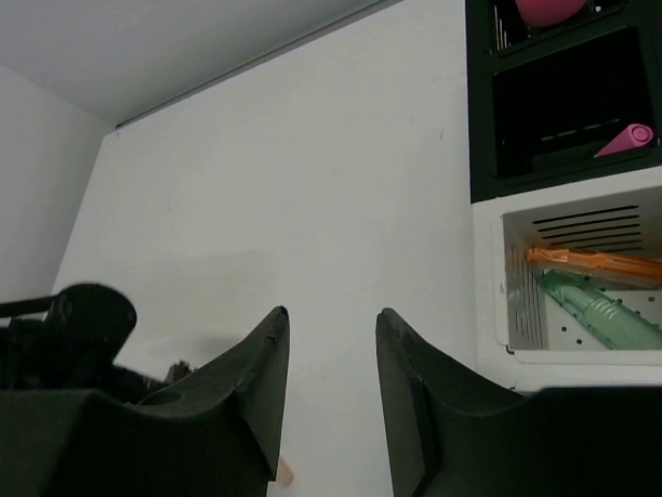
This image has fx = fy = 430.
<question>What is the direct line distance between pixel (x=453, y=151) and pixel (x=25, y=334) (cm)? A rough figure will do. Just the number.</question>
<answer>39</answer>
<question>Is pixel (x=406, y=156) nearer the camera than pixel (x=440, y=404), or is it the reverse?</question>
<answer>pixel (x=440, y=404)</answer>
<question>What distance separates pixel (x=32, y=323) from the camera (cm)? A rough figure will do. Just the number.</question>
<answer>30</answer>
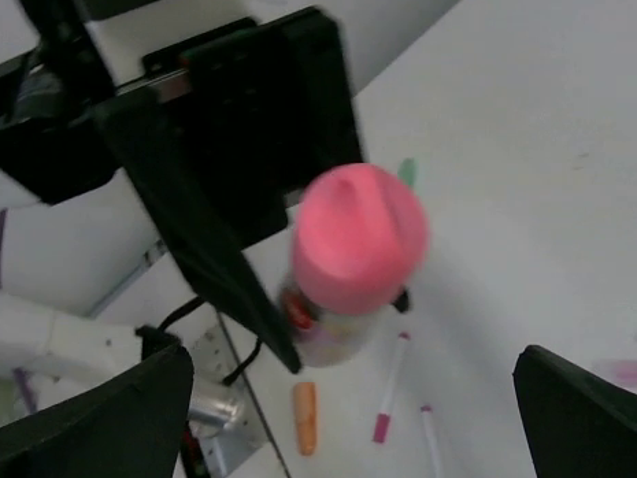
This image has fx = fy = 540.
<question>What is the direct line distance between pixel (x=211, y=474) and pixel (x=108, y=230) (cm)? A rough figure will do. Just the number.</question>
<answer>46</answer>
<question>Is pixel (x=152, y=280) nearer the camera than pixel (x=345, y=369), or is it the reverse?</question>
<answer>pixel (x=345, y=369)</answer>
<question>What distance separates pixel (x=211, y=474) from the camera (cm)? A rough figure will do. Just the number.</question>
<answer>64</answer>
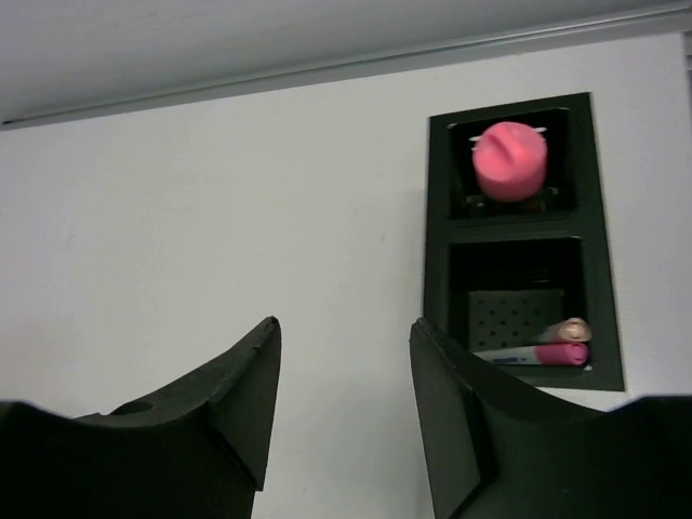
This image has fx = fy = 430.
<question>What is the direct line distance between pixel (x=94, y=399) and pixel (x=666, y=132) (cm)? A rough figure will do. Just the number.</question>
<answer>66</answer>
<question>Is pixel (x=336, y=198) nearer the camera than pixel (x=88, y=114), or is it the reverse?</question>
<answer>pixel (x=336, y=198)</answer>
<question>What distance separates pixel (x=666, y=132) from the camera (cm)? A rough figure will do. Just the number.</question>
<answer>38</answer>
